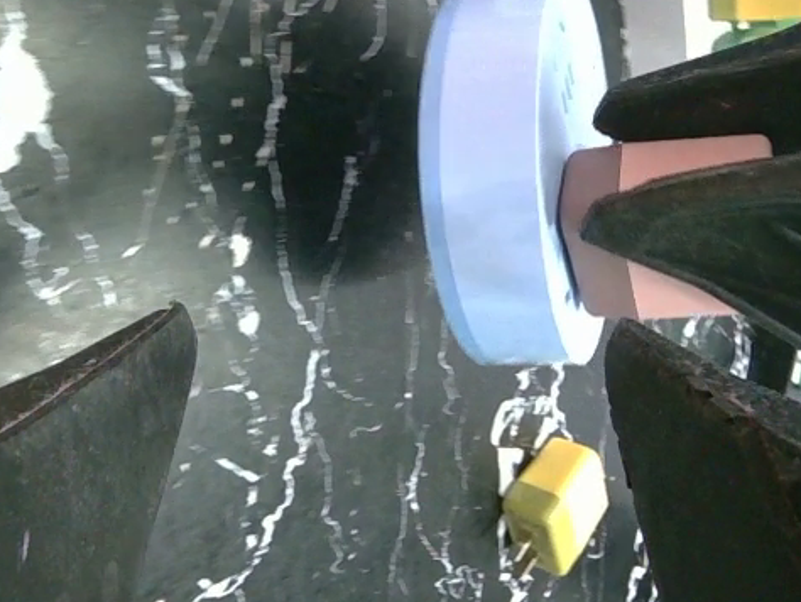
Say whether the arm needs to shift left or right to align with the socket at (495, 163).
right

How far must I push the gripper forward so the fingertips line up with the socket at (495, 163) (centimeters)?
approximately 3 centimeters

